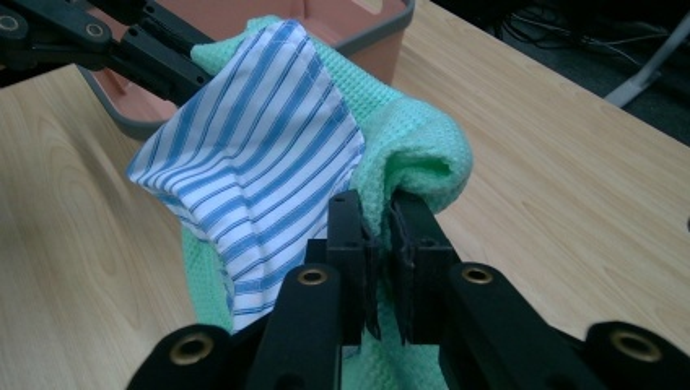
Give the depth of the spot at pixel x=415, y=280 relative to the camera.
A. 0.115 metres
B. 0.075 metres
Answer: B. 0.075 metres
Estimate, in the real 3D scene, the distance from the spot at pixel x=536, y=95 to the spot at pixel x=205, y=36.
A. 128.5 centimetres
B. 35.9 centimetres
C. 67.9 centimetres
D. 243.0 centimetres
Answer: B. 35.9 centimetres
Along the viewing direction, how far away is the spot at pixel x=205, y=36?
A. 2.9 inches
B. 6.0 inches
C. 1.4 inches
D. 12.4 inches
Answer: B. 6.0 inches
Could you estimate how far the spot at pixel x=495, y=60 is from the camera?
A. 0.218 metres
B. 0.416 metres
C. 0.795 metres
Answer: B. 0.416 metres
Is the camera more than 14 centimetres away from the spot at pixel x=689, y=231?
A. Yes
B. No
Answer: A. Yes
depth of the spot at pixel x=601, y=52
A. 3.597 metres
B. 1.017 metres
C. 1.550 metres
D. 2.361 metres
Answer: C. 1.550 metres
